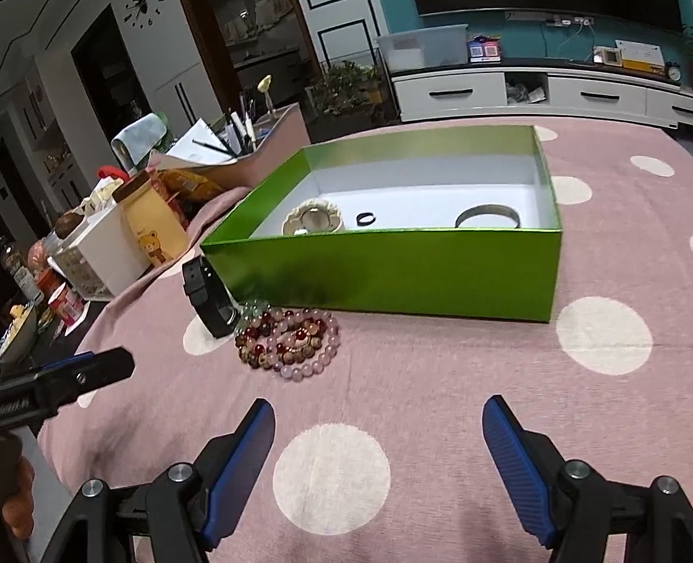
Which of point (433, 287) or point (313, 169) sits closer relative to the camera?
point (433, 287)

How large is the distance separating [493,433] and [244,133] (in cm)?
59.3

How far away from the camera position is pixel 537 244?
0.165 meters

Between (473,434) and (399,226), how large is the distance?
22.1 centimetres

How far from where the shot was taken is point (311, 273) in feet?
0.824

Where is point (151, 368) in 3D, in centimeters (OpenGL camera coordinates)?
(-19.8, -8.1, -29.6)

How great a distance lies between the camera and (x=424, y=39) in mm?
1414

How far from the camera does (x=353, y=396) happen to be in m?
0.209

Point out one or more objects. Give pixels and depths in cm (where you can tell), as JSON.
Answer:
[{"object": "black watch", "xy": [210, 295], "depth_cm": 27.6}, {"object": "cream watch", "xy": [313, 218], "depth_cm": 35.2}, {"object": "green box", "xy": [387, 274], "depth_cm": 22.4}, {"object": "yellow bear bottle", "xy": [154, 224], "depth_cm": 42.7}, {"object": "silver bangle", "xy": [487, 215]}, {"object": "small black ring", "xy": [367, 218]}]

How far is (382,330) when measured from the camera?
24.3cm

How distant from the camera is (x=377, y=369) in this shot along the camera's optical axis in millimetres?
219

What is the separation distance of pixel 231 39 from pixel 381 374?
173.73 inches

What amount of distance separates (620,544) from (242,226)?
1.247ft

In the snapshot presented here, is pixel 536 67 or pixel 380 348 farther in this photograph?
pixel 536 67

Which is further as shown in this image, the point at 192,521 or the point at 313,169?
the point at 313,169

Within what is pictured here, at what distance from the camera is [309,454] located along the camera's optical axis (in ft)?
0.611

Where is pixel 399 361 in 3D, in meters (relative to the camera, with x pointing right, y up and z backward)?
(0.035, -0.052, -0.218)

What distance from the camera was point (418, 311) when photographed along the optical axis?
0.238m
